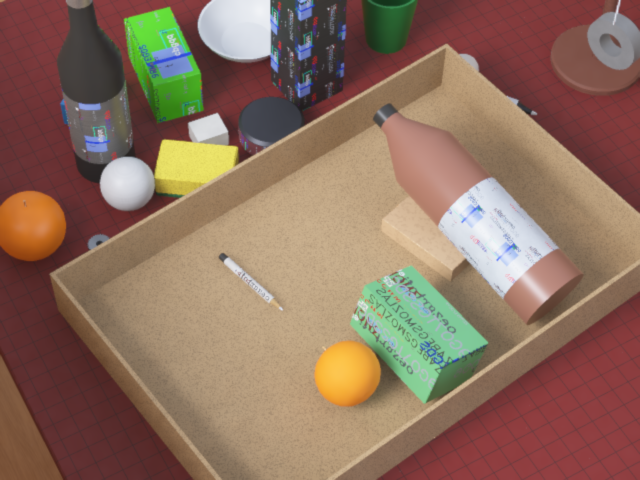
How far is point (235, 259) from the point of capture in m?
1.715

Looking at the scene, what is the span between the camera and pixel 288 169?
1782 mm

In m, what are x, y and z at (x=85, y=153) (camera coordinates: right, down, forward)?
(-0.289, -0.107, 1.741)

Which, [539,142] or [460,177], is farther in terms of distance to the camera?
[539,142]

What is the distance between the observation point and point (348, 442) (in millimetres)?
1570

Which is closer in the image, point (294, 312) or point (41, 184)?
point (294, 312)

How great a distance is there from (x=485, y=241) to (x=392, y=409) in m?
0.220

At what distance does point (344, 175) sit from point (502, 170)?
20.2cm

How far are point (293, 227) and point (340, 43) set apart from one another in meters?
0.250

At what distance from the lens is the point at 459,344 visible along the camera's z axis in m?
1.563

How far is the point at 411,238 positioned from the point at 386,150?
0.162 metres

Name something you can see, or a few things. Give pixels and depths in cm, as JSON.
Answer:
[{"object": "pen", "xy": [249, 280], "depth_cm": 168.6}, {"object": "bottle", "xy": [478, 216], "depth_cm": 162.7}]

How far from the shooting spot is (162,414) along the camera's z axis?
1509 millimetres

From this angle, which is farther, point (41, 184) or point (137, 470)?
point (41, 184)

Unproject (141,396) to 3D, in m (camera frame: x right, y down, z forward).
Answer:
(-0.195, 0.171, 1.546)

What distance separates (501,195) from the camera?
1643mm

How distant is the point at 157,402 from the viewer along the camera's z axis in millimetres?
1514

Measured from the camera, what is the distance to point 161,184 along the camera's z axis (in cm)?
175.3
